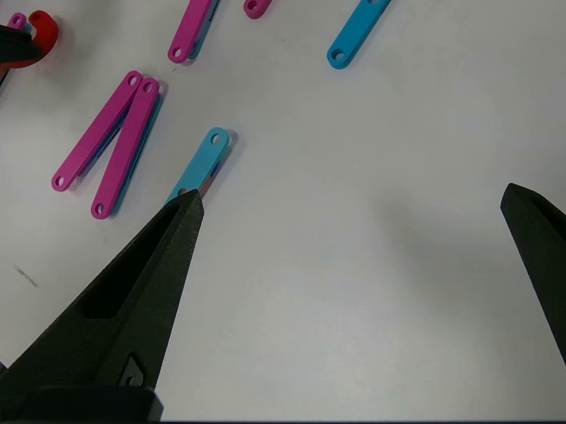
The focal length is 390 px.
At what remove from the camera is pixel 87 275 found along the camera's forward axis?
35.1 cm

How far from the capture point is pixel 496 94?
24.8 cm

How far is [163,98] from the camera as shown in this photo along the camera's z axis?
1.172 ft

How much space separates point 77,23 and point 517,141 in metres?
0.430

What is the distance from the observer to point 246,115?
0.321 metres

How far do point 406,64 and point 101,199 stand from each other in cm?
27.0

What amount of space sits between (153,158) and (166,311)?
272mm

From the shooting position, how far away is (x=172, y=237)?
0.339ft

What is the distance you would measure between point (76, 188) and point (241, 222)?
175 mm

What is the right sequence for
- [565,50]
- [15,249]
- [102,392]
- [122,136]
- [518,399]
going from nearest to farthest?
1. [102,392]
2. [518,399]
3. [565,50]
4. [122,136]
5. [15,249]

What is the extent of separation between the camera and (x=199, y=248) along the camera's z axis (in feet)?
1.023

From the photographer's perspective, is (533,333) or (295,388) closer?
(533,333)

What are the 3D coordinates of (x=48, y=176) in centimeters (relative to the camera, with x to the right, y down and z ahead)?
(-22.2, -3.3, 39.4)

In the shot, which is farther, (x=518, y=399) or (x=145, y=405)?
(x=518, y=399)

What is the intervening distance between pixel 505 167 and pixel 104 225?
32.2 cm

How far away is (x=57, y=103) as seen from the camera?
1.343 feet

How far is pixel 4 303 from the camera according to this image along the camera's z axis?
383 mm

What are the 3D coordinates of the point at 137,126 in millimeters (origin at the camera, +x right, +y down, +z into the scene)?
(-123, -73, 346)

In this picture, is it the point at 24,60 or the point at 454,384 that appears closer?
the point at 454,384

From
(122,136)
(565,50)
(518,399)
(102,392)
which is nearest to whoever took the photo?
(102,392)

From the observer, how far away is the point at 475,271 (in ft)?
0.760

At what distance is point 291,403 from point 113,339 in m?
0.215

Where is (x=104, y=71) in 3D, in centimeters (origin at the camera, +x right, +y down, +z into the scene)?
(-17.0, -13.5, 39.3)
